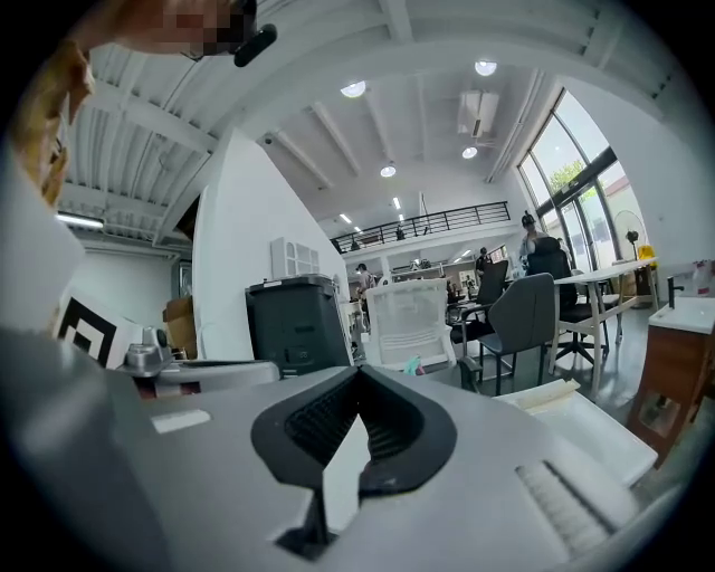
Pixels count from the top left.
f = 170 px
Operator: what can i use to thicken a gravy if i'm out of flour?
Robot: cornstarch mixed with cold water
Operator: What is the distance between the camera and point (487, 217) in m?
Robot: About 4.65 metres
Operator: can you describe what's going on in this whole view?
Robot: it's a wide fisheye view of a bright, open workspace with white walls, a high ceiling and a railed upper level. there are several chairs, a white table, a big dark bin and tall windows on the right, with a few people further back. a grey device with a black-rimmed opening fills the foreground.
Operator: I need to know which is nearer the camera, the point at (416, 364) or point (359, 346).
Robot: The point at (416, 364)
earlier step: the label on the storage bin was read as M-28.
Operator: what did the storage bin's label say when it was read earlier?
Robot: M-28
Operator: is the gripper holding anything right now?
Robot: nothing that i can see
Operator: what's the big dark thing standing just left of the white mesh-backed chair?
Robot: a dark plastic bin
